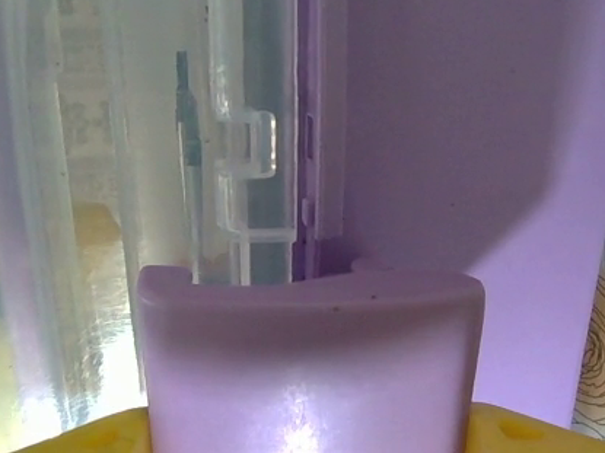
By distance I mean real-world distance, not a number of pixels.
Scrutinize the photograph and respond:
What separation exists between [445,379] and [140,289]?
0.148 ft

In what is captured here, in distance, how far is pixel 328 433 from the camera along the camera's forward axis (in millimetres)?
82

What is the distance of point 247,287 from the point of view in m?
0.080

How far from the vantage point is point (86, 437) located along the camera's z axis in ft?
0.263

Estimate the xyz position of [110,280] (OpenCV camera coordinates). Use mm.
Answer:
(-35, 10, 102)

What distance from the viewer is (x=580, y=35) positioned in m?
0.105

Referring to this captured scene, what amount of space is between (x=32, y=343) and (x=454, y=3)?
0.318 feet

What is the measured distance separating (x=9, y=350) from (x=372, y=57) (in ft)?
0.276

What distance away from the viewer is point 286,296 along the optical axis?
7.8 cm

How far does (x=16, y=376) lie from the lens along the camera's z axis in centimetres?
10.6

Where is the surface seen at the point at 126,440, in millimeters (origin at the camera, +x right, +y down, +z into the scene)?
(-25, 30, 79)

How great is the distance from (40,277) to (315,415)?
0.056 metres

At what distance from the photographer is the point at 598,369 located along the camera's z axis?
0.462 feet

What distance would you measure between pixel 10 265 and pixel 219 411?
48mm

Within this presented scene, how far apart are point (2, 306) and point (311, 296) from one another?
60mm

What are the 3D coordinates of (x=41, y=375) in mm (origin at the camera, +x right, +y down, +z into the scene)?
(-49, 28, 106)

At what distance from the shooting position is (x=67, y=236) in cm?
10.0

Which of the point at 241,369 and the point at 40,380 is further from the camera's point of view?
the point at 40,380

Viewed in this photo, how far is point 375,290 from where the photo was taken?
80 millimetres

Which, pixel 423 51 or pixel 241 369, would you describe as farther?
pixel 423 51
